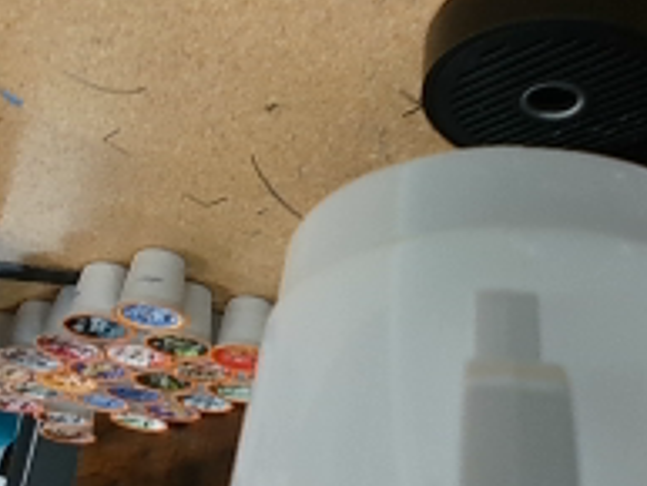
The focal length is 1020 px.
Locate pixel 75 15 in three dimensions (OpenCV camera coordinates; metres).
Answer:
(-0.114, -0.105, 0.490)

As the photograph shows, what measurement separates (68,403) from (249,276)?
0.274 m

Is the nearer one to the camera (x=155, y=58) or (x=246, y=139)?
(x=155, y=58)

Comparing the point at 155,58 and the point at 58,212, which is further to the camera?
the point at 58,212

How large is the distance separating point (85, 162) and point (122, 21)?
143mm

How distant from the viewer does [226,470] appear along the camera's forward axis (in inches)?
33.41

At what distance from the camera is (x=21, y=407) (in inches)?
36.83

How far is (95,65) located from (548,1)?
0.767 feet

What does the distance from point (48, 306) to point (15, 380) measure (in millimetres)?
98

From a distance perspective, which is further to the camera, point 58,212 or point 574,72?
point 58,212

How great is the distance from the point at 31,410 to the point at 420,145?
0.544 meters

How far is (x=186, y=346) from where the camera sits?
74.7 cm

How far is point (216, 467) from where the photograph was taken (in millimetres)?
862

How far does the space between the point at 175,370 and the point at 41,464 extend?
20.46 inches

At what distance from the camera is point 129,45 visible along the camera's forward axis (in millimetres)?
505

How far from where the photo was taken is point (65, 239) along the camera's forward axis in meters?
0.714

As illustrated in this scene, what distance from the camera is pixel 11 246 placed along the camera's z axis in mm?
733

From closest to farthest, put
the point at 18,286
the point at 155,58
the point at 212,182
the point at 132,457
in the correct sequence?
the point at 155,58, the point at 212,182, the point at 18,286, the point at 132,457

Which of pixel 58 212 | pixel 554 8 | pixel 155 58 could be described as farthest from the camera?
pixel 58 212

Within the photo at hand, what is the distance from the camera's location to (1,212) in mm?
688

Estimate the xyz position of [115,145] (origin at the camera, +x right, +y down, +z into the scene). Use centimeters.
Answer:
(-11.7, -5.5, 59.2)

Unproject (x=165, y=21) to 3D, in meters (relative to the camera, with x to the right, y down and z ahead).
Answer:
(-0.072, -0.102, 0.485)

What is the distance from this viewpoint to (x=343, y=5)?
1.500 ft
